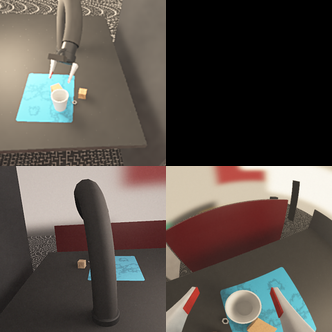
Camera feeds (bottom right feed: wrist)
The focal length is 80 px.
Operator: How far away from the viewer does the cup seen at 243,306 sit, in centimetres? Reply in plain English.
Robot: From the viewpoint of this photo, the cup seen at 243,306 is 20.5 cm away.
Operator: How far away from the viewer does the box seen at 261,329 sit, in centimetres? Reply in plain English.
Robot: From the viewpoint of this photo, the box seen at 261,329 is 12.8 cm away.
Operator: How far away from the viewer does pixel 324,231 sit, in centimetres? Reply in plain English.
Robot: From the viewpoint of this photo, pixel 324,231 is 42.6 cm away.
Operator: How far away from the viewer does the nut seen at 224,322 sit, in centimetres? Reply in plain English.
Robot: From the viewpoint of this photo, the nut seen at 224,322 is 16.3 cm away.
